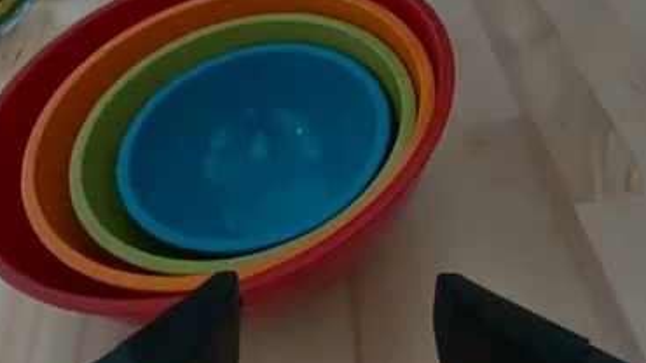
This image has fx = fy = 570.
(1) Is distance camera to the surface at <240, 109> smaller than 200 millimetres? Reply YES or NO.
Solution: NO
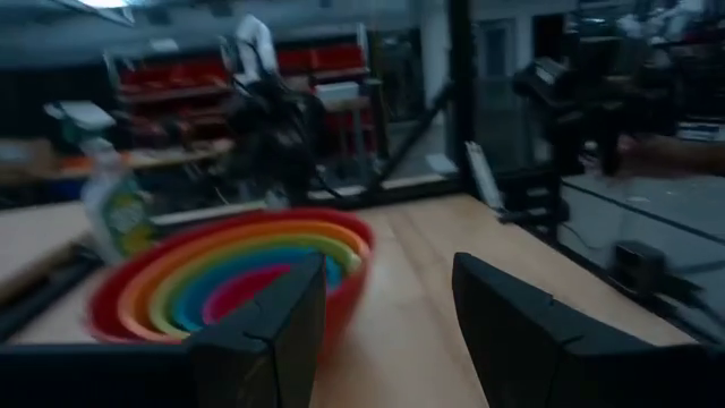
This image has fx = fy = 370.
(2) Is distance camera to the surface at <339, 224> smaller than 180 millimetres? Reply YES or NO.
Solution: NO
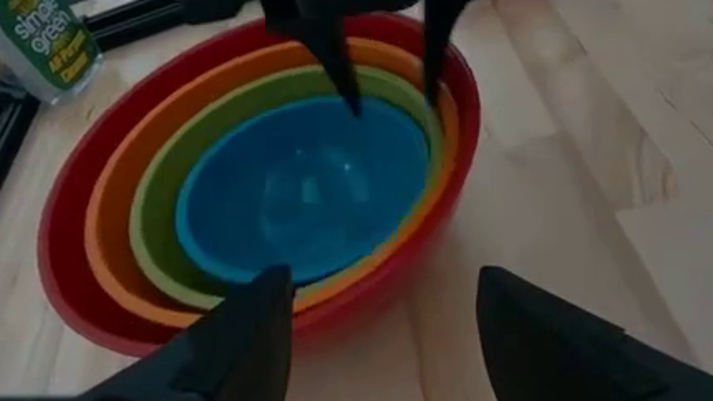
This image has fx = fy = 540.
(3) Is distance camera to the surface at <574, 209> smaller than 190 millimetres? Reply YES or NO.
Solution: NO
